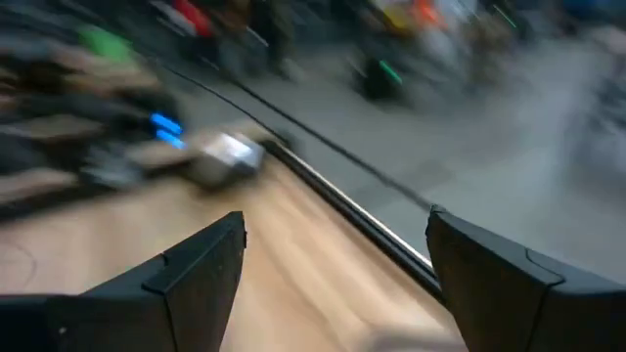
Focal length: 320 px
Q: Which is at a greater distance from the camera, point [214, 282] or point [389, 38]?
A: point [389, 38]
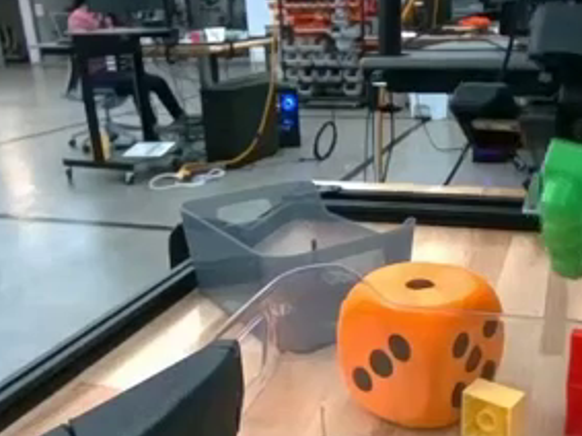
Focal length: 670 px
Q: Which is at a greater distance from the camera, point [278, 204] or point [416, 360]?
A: point [278, 204]
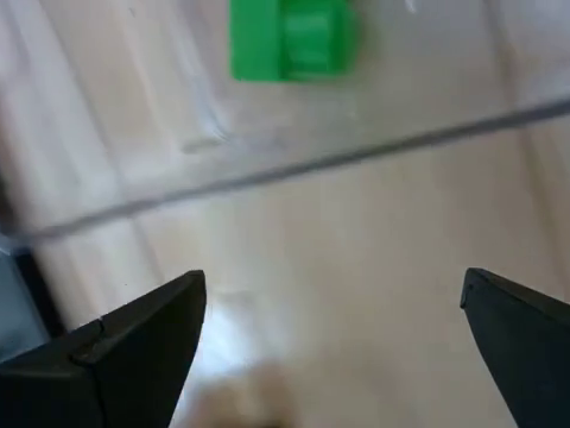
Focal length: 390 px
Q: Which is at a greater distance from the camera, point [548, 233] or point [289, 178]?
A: point [289, 178]
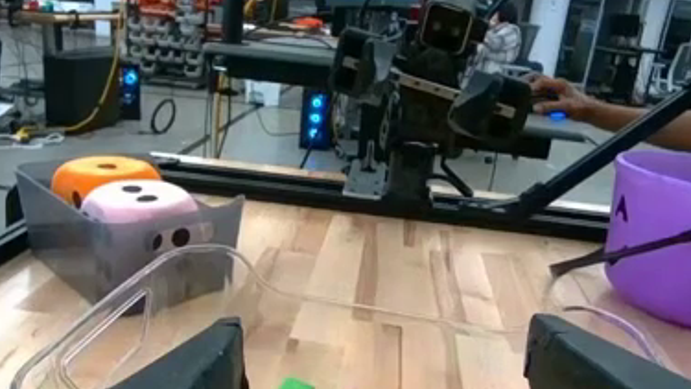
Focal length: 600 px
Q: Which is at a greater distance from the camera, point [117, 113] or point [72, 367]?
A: point [117, 113]
